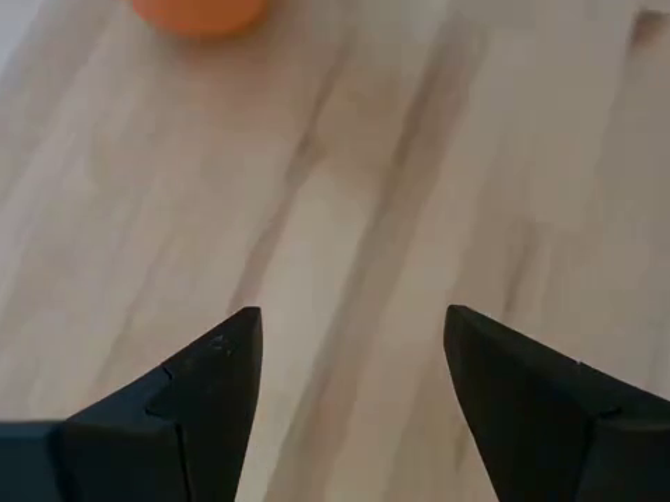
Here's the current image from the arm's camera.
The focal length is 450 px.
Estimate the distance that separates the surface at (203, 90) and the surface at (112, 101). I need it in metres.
0.052

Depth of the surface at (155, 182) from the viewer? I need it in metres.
0.232

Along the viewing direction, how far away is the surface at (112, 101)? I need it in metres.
0.248

